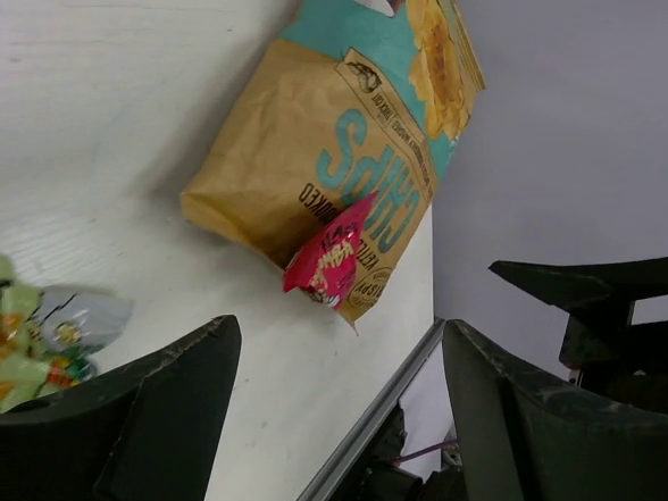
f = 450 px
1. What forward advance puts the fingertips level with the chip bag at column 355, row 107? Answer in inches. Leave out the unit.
6.7
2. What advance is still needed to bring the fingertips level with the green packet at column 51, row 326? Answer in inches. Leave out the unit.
0.7
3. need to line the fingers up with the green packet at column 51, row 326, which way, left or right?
left
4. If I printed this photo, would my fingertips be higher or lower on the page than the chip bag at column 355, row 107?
lower
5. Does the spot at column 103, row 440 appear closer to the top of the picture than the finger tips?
no
